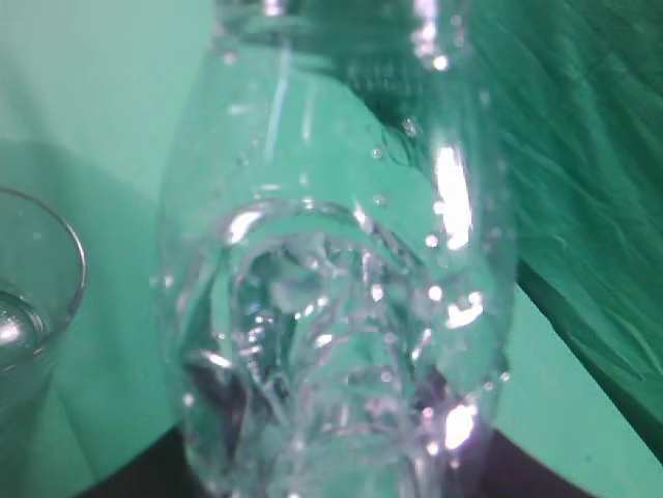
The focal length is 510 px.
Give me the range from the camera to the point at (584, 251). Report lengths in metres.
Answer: Approximately 0.400 m.
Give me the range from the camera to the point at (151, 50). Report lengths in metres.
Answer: Approximately 0.409 m.
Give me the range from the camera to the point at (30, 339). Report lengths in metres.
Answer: Approximately 0.247 m.
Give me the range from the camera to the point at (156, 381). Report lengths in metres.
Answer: Approximately 0.267 m.
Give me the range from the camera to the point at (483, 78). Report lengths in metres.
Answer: Approximately 0.423 m.
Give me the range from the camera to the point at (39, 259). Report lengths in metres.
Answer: Approximately 0.272 m.
